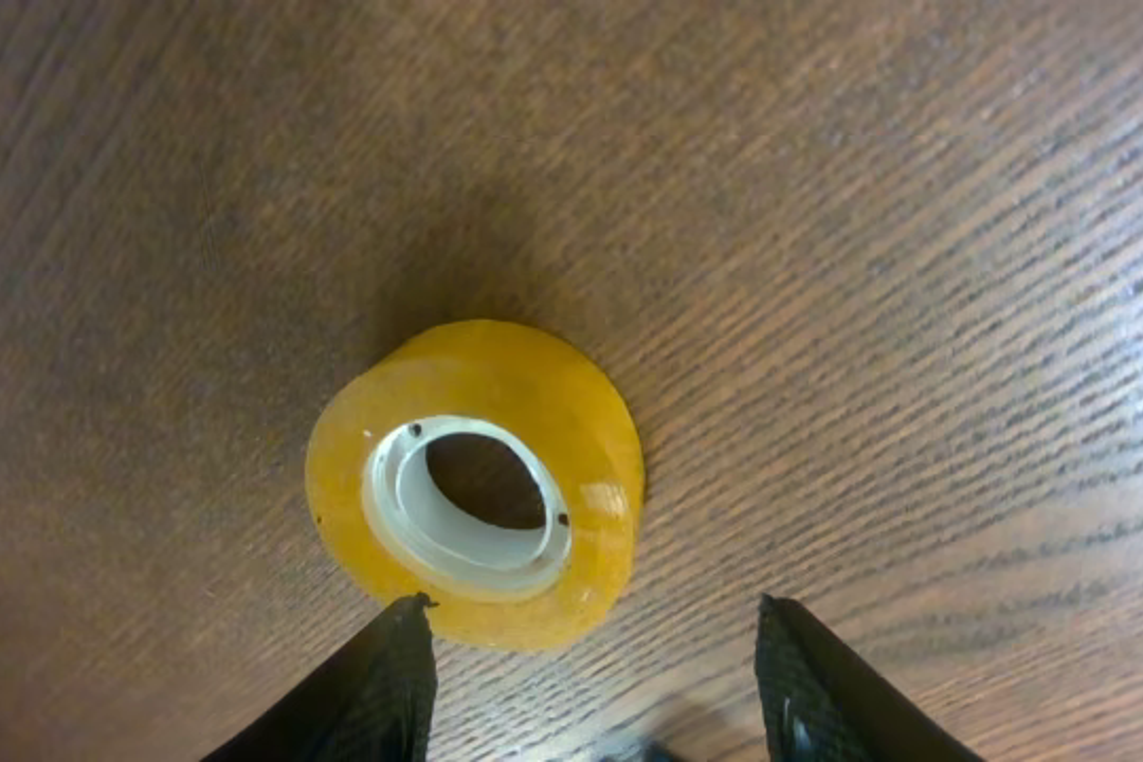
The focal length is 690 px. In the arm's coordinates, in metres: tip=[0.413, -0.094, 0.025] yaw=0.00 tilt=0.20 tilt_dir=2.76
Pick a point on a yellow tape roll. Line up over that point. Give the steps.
Yellow tape roll: at (485, 377)
Where the gripper would land: (618, 559)
Gap right in the image: about -0.021 m
Gap up in the image: about 0.030 m
Image right, in the arm's axes = (cos(yaw), sin(yaw)) = (cos(0.00), sin(0.00)) = (1.000, 0.000)
Image up, in the arm's axes = (-sin(yaw), cos(yaw)) = (0.000, 1.000)
Move = gap right * image right + gap up * image up = -0.021 * (1.000, 0.000) + 0.030 * (0.000, 1.000) = (-0.021, 0.030) m
Goal = tip + move = (0.413, -0.094) + (-0.021, 0.030) = (0.392, -0.064) m
Length of the move = sqrt((-0.021)^2 + 0.030^2) = 0.037 m
Lined up already (within 0.02 m)? 0.037 >= 0.02, so no
